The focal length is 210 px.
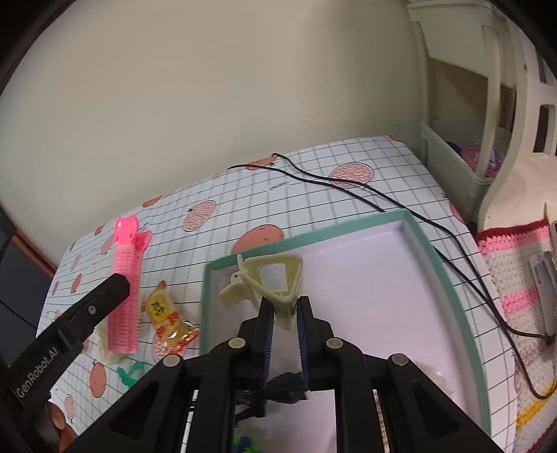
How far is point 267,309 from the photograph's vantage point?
0.343 ft

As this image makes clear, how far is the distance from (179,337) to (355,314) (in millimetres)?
181

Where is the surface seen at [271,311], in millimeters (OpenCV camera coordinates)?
(-6, 33, 105)

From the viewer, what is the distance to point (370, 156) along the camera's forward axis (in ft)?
1.029

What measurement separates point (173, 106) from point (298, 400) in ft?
1.680

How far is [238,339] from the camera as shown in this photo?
8.0 cm

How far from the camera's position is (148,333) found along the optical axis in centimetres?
23.1

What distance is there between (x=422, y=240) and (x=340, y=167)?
187 millimetres

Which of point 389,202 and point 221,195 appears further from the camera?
point 221,195

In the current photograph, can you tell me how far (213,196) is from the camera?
1.216 ft

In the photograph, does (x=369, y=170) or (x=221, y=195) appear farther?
(x=221, y=195)

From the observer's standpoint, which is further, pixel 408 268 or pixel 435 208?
pixel 435 208

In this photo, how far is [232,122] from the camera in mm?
376

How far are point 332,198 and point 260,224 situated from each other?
0.103 m

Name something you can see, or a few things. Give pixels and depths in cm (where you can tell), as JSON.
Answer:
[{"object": "black cable", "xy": [376, 191]}, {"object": "tray", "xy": [432, 277], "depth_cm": 16.6}, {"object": "yellow snack packet", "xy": [167, 317], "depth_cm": 20.7}]

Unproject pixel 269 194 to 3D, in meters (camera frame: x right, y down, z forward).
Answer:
(-0.020, -0.078, 0.322)

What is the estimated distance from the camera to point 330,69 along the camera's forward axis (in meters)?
0.287

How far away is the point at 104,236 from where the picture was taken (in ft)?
1.512
